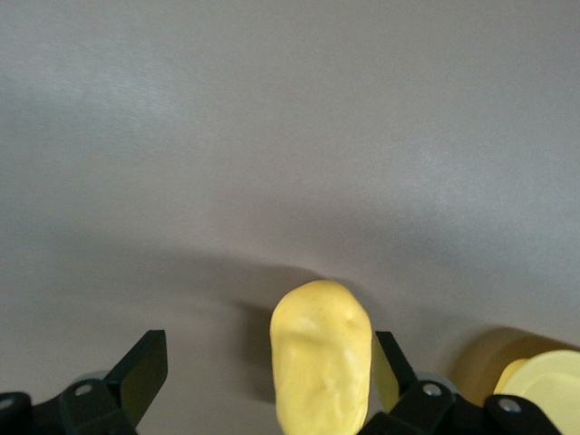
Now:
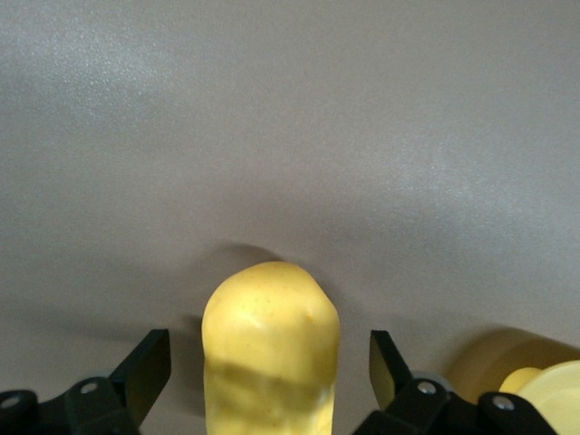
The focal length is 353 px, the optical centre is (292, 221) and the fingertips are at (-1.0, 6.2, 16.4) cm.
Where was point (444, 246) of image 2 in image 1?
[450, 258]
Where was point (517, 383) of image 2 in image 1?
[511, 372]
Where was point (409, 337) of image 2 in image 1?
[423, 337]
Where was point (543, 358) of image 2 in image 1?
[534, 351]
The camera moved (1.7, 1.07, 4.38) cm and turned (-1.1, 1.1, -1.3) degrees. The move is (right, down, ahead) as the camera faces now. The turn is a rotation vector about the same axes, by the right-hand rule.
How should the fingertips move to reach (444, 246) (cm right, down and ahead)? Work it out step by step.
Same point in image 1: (450, 258)
Lens distortion: small
With the camera's turn undone = (450, 258) rotated by (1.1, -1.1, 1.3) degrees = (441, 254)
Shift in y = 254 - 246 = 8 px, too small to triangulate
Depth ≈ 16.8 cm
Right of the camera = (x - centre x) · depth / focal length = (444 - 292) · 16.8 / 353 = 7.2 cm
Down from the camera = (y - centre y) · depth / focal length = (246 - 221) · 16.8 / 353 = 1.2 cm
Offset = (right, down, depth) - fingertips = (7.2, 1.2, 16.8) - (-1.0, 6.2, 16.4) = (8.2, -5.0, 0.4) cm
Is that point where the fingertips would close? no
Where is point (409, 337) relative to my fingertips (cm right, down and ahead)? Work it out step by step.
Same point in image 1: (423, 337)
Lens distortion: small
With the camera's turn undone = (423, 337) rotated by (1.1, -1.1, 1.3) degrees = (412, 332)
Shift in y = 332 - 337 = -5 px, too small to triangulate
Depth ≈ 17.4 cm
Right of the camera = (x - centre x) · depth / focal length = (409 - 292) · 17.4 / 353 = 5.8 cm
Down from the camera = (y - centre y) · depth / focal length = (337 - 221) · 17.4 / 353 = 5.7 cm
Offset = (right, down, depth) - fingertips = (5.8, 5.7, 17.4) - (-1.0, 6.2, 16.4) = (6.8, -0.5, 1.0) cm
Is that point where the fingertips would close? no
